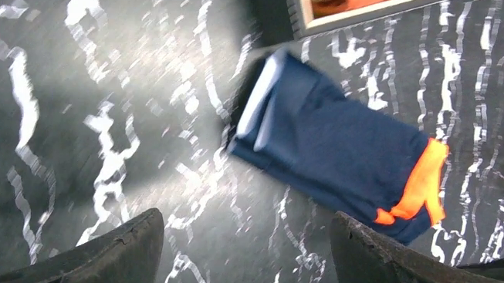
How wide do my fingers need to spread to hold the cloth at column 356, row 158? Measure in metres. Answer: 0.086 m
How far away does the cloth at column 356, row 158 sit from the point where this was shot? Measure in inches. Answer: 10.7 in
